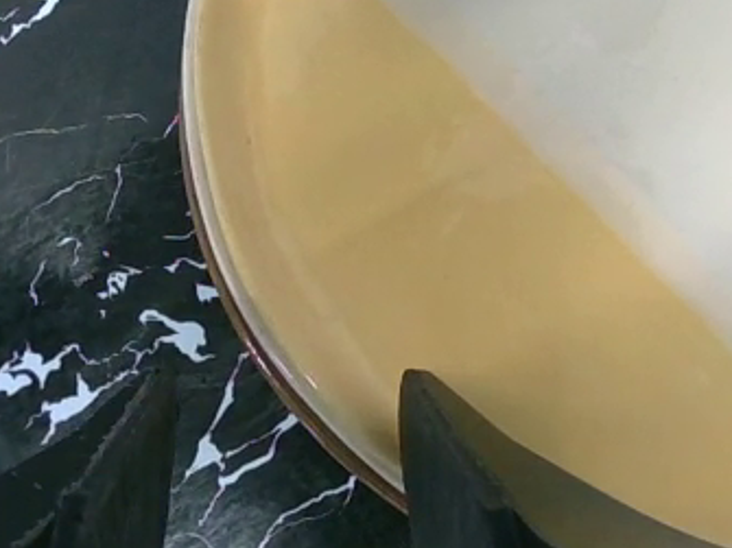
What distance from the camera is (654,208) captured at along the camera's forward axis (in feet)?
0.548

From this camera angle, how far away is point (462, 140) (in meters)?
0.168

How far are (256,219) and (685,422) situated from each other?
86 mm

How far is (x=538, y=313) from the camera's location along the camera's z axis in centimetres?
16.1

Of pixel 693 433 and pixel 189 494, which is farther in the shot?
pixel 189 494

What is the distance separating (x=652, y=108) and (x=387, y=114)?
0.169 feet

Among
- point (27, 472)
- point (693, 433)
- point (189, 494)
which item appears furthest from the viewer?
point (189, 494)

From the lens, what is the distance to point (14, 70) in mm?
251

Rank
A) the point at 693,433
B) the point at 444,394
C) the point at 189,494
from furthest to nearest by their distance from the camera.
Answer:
the point at 189,494, the point at 693,433, the point at 444,394

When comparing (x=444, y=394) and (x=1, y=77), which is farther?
(x=1, y=77)

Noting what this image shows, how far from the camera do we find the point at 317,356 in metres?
0.157

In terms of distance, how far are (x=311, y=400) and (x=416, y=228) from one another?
0.125ft

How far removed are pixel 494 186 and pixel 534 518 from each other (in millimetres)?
94

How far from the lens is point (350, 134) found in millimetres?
167

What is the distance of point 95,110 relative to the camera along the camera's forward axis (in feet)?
0.822

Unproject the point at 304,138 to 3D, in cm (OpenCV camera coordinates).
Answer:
(-1.2, -2.6, 16.7)

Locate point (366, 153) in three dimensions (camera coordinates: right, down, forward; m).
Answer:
(0.000, -0.023, 0.167)

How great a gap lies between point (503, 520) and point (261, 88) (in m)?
0.110

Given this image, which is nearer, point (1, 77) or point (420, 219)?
point (420, 219)

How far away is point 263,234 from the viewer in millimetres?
161

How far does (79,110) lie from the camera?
9.86 inches

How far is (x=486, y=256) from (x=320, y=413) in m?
0.043

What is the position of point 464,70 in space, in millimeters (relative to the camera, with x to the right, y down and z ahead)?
(19, -40, 172)
